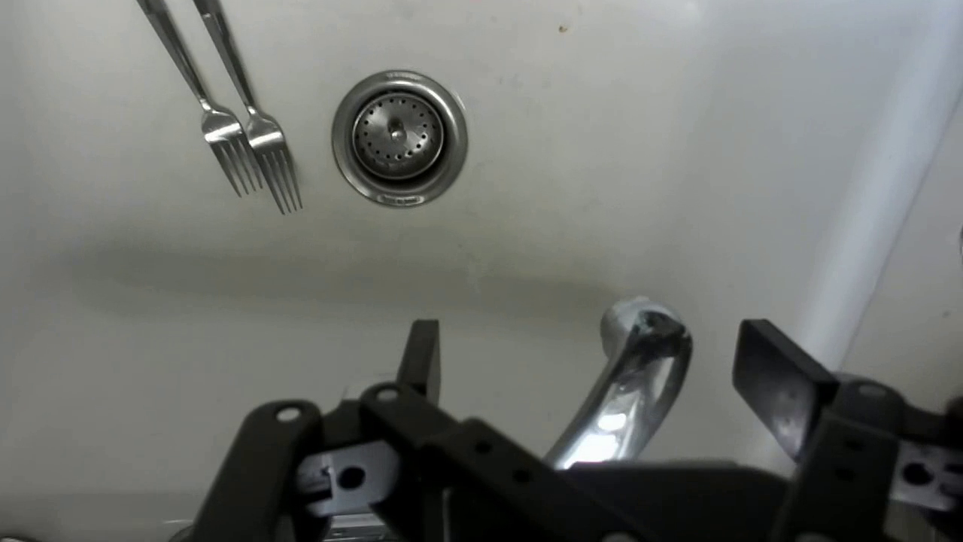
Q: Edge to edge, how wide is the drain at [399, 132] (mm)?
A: 116mm.
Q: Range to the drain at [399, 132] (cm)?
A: 48.8cm.
